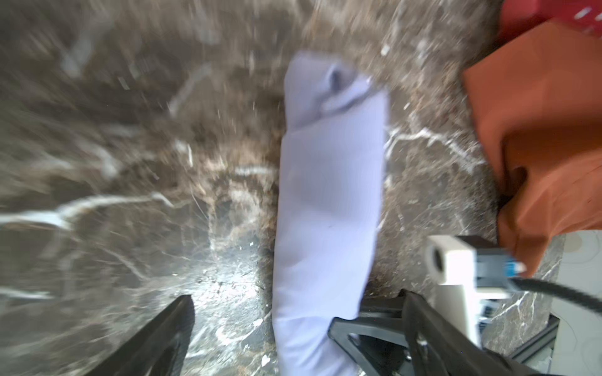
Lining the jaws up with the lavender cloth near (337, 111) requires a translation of 23mm to the right and 69mm up.
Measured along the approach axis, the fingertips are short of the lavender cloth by 69mm.
